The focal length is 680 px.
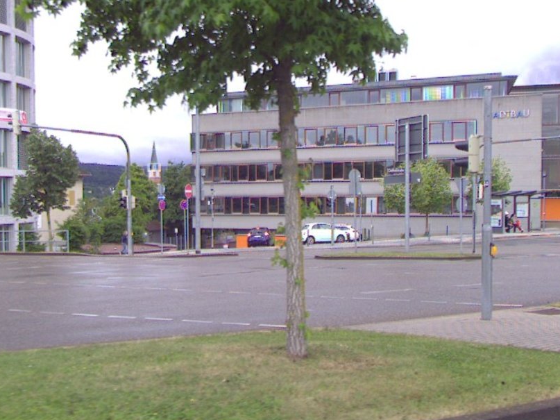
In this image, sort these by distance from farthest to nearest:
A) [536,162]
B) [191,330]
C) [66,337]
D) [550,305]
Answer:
1. [536,162]
2. [550,305]
3. [191,330]
4. [66,337]

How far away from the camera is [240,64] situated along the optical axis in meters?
7.12

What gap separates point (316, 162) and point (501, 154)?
1673 cm

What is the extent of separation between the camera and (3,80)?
171 ft

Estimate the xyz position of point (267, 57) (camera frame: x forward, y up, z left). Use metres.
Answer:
(6.96, 1.47, 0.14)

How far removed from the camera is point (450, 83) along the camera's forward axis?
2605 inches

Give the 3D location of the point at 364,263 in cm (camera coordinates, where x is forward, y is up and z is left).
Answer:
(2190, -161, -260)

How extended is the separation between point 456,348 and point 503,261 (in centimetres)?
1560

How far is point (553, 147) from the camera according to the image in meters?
75.2

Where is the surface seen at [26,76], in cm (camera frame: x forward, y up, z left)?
(5496, 1075, 2107)

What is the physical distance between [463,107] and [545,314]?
5558 cm

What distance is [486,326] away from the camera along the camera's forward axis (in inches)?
383

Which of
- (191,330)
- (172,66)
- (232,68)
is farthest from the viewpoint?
(191,330)

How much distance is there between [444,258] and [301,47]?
737 inches

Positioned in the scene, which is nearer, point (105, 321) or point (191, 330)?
point (191, 330)

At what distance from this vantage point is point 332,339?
24.5ft

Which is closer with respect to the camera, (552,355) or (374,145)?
(552,355)

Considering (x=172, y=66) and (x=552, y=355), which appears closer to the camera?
(x=172, y=66)

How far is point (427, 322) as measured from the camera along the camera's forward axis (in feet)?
33.4

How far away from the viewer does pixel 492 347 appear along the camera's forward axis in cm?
791

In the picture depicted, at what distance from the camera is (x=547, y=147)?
75159mm

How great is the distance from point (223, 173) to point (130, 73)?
62898 mm

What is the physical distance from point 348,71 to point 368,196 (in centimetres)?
5506
